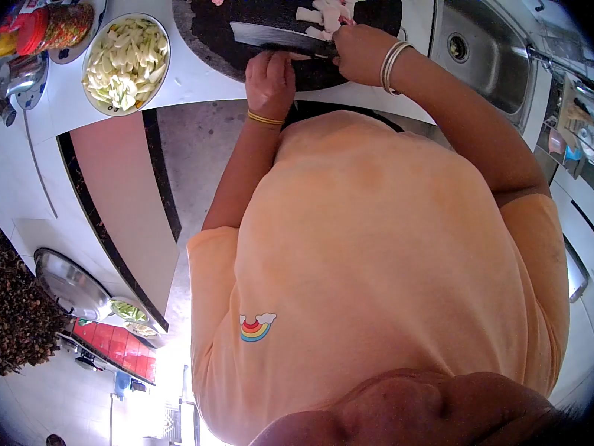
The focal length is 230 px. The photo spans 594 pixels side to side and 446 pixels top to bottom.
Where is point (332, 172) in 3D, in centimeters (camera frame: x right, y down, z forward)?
(3.1, -4.4, 19.2)

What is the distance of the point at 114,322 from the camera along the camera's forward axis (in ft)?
2.617

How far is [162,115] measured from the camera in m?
0.980

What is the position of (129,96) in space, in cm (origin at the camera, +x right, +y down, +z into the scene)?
(-28.7, -22.1, 26.9)

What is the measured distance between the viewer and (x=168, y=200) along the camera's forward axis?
51.00 inches

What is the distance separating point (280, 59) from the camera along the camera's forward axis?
0.262 metres

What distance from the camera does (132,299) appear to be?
2.353 ft

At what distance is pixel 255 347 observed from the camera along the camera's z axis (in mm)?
159

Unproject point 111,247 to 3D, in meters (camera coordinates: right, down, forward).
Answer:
(-0.656, 0.088, 0.606)

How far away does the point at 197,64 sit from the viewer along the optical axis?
0.307 meters

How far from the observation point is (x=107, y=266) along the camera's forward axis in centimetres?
59.2

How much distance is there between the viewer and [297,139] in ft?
1.051
